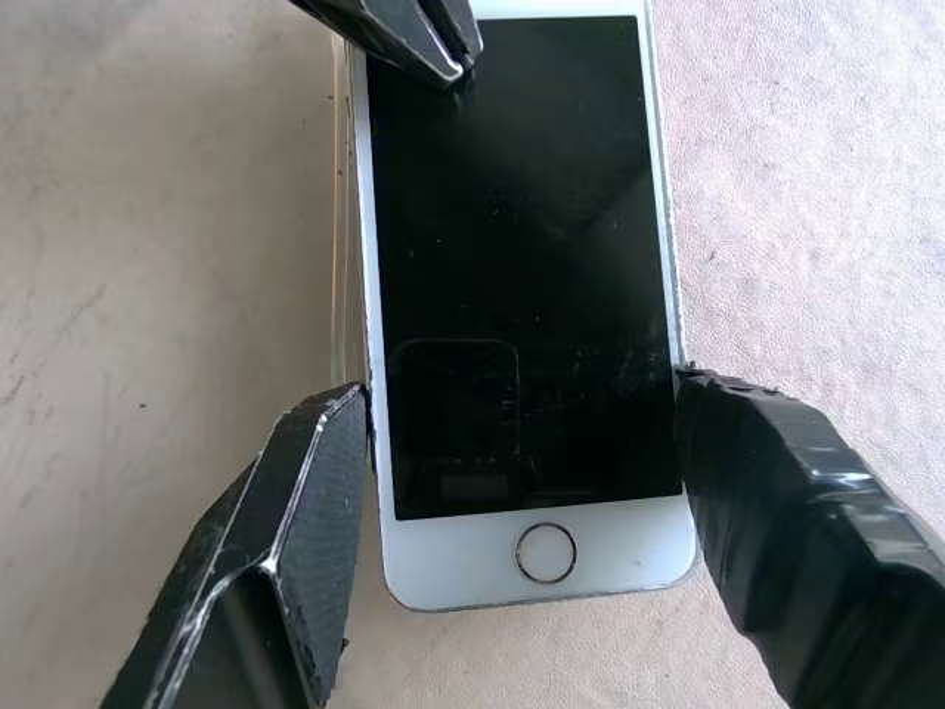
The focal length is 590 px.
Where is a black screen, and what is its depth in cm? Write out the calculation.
Position in the image: (520, 282)
Opposite edges: (380, 275), (659, 254)
Apparent size = √((659 - 380)² + (275 - 254)²) = 280 px
Real size ≈ 4.8 cm
Depth = focal length · real size / apparent size = 590 · 4.8 / 280 = 10.1 cm
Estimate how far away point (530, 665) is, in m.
0.116
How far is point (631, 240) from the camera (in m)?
0.101
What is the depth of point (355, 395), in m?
0.091
